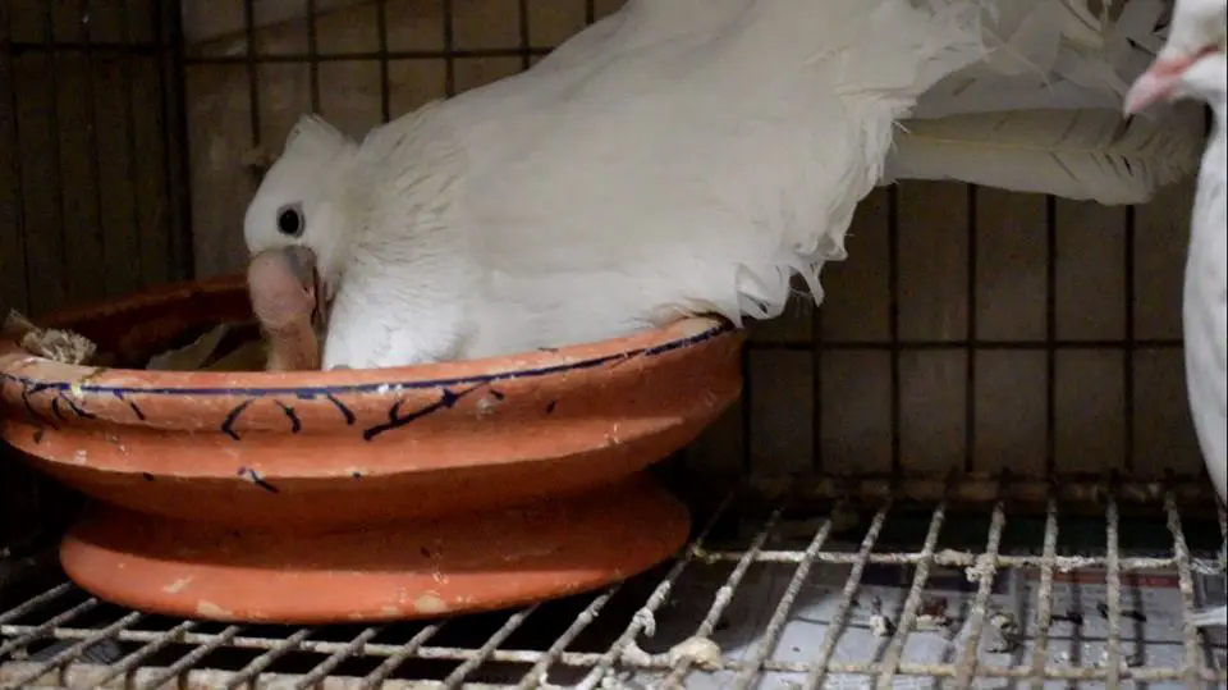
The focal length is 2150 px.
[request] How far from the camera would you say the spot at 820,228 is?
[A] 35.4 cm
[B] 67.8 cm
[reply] B
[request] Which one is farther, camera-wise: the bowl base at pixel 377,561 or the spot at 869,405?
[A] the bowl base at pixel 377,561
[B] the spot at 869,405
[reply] B
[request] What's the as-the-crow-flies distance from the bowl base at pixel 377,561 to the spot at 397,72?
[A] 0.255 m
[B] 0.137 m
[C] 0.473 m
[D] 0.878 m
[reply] A
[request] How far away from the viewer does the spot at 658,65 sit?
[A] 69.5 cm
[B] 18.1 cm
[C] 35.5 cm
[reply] A
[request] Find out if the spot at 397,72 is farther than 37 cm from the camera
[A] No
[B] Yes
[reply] B
